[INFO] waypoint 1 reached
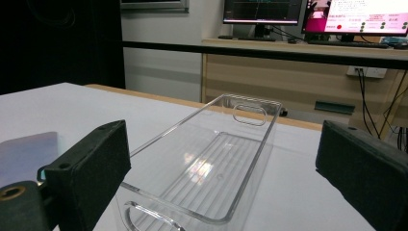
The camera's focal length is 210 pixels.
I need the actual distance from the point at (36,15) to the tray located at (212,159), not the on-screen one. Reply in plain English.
1.57 meters or so.
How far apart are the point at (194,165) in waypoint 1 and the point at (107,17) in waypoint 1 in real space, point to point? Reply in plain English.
About 1.54 meters, straight-line.
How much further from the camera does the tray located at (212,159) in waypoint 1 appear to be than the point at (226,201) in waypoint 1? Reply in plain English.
0.07 meters more distance.
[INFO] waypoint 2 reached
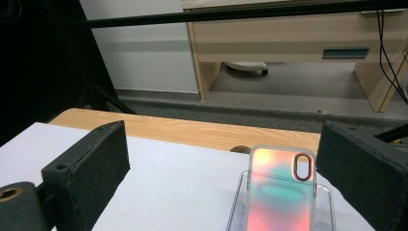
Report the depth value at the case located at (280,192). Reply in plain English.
Maybe 0.24 meters.
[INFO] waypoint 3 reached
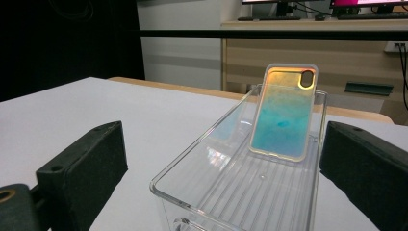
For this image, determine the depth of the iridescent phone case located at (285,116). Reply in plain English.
The camera is 0.29 meters from the iridescent phone case located at (285,116).
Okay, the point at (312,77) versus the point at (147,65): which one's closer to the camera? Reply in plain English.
The point at (312,77) sits closer.
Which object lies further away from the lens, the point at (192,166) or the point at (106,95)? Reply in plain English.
The point at (106,95) is deeper.
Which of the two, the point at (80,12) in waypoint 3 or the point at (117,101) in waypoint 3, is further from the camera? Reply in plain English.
The point at (80,12) in waypoint 3 is deeper.
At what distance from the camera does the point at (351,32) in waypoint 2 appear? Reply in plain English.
Roughly 1.09 meters.
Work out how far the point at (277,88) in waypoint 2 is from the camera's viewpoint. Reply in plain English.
Roughly 1.68 meters.
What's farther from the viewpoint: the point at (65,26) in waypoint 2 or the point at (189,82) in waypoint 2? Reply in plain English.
The point at (189,82) in waypoint 2 is the more distant one.
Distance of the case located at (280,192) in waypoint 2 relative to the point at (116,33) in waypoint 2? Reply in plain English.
They're about 1.63 meters apart.
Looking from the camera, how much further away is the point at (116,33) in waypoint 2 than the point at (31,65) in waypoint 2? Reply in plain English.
Roughly 0.29 meters.
